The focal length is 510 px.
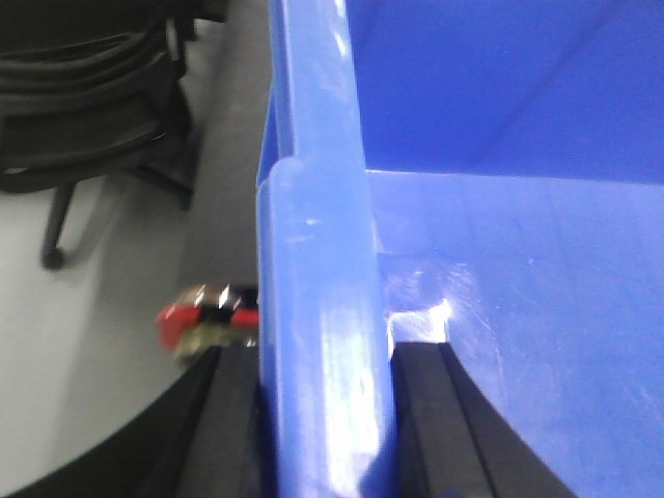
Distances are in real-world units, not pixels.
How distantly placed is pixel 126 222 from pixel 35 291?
270 mm

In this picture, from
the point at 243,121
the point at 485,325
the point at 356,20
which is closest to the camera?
the point at 356,20

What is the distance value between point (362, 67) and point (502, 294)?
6.43 inches

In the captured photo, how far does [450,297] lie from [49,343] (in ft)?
3.793

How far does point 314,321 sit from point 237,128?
0.507 meters

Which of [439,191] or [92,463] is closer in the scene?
[92,463]

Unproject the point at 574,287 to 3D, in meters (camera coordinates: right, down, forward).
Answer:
(0.160, 0.039, 0.320)

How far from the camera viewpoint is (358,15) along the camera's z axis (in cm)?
21.3

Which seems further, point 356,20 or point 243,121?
point 243,121

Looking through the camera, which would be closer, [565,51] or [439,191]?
[565,51]

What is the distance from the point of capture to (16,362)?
1.163 meters

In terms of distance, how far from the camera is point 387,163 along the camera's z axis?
324 mm

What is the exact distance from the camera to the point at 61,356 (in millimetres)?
1193

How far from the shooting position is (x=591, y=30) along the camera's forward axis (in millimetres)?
229

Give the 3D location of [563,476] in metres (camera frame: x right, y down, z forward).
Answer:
(0.132, 0.134, 0.273)

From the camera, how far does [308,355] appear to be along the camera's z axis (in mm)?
82

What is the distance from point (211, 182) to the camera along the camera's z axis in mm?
532

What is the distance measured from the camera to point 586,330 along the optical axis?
1.011ft

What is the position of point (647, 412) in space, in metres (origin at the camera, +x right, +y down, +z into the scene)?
(0.191, 0.108, 0.296)

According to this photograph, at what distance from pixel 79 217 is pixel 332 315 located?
4.689 ft

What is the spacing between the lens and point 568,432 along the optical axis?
28.7 cm

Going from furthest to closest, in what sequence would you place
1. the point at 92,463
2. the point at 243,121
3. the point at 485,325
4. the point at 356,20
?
the point at 243,121 > the point at 485,325 > the point at 356,20 > the point at 92,463

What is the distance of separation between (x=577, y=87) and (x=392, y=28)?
0.352ft
